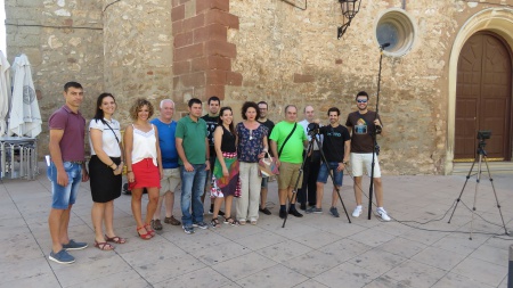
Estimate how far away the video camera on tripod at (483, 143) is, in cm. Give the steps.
Edge pixels: (485, 130), (479, 154)
Actual size ≈ 31.4 cm
Size in pixels = √((485 - 479)² + (154 - 130)²) = 25 px
Focal length ≈ 340 px
Depth = focal length · actual size / size in pixels = 340 · 31.4 / 25 = 427.0 cm
